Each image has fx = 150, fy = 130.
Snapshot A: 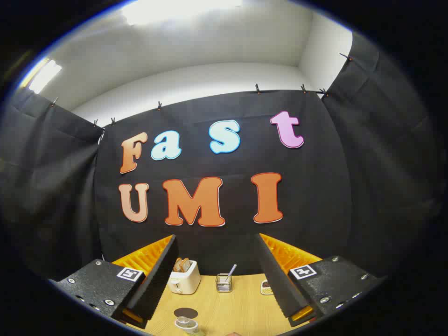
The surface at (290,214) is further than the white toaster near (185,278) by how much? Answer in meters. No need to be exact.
0.22 m
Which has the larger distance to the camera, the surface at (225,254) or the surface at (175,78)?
The surface at (175,78)
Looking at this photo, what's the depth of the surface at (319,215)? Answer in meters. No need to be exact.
0.65 m
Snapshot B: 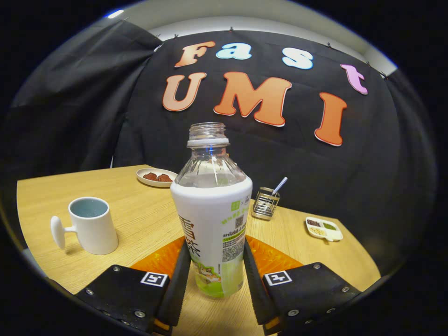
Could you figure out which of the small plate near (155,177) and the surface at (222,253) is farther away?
The small plate near (155,177)
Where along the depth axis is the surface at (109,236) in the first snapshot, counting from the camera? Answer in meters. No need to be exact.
0.77 m
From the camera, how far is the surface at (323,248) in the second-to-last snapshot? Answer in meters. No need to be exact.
0.58 m
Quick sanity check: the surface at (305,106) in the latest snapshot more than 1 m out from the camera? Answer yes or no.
No
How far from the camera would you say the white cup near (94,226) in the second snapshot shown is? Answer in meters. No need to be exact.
0.14 m
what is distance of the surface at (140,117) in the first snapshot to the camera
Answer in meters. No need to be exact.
1.03 m
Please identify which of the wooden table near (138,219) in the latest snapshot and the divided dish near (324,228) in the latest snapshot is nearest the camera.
The wooden table
